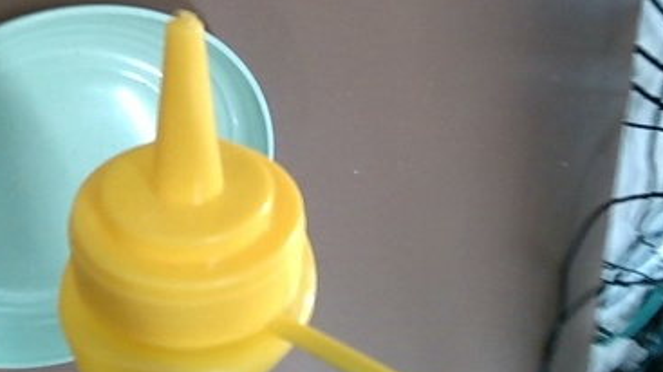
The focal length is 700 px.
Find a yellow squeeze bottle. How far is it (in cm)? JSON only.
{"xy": [192, 259], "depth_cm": 11.0}
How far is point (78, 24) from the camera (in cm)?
28.8
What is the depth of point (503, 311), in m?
0.651
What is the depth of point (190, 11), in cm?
33.9
